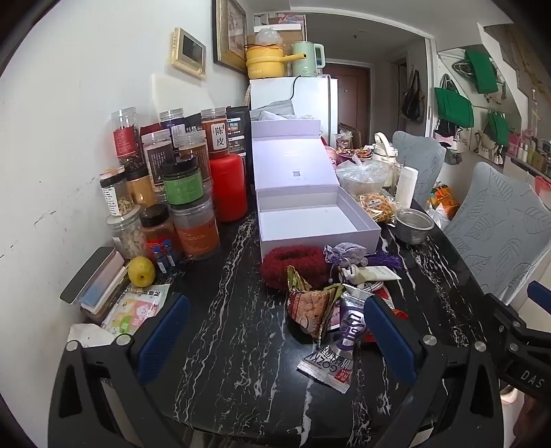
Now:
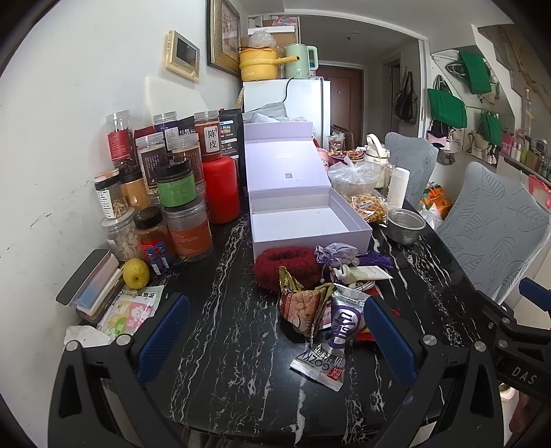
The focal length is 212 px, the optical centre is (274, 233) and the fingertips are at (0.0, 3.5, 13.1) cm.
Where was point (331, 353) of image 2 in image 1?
[339, 354]
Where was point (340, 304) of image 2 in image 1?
[349, 305]
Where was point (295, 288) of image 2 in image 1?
[304, 289]
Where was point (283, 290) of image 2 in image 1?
[291, 290]
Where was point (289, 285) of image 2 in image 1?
[298, 285]
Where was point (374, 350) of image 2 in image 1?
[378, 351]
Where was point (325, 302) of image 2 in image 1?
[334, 303]
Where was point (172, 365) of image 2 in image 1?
[174, 365]
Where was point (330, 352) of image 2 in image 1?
[338, 353]
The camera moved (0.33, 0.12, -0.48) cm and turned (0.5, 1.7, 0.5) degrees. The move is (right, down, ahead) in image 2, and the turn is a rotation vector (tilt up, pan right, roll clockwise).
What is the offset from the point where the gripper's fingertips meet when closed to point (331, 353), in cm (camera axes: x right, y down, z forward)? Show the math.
Same point in image 1: (339, 354)
Lens distortion: too large to triangulate
Depth ≈ 19.7 cm
Right of the camera ≈ 6.2 cm
Down from the camera ≈ 13.0 cm
Offset = (right, down, depth) − fingertips = (6.2, 13.0, 19.7) − (0.0, 3.5, 13.1) = (6.2, 9.5, 6.6) cm
Would the fingertips close on that exact spot? no
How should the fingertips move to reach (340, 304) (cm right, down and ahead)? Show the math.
Same point in image 1: (349, 305)
Lens distortion: small
With the camera's turn undone = (349, 305) rotated by (-0.5, -1.7, -0.5) degrees = (343, 306)
Parallax in x = 343 − 340 = 3 px, too small to triangulate
Depth ≈ 23.1 cm
Right of the camera ≈ 7.8 cm
Down from the camera ≈ 8.4 cm
Offset = (right, down, depth) − fingertips = (7.8, 8.4, 23.1) − (0.0, 3.5, 13.1) = (7.8, 4.9, 10.0) cm
Would the fingertips close on that exact spot? no
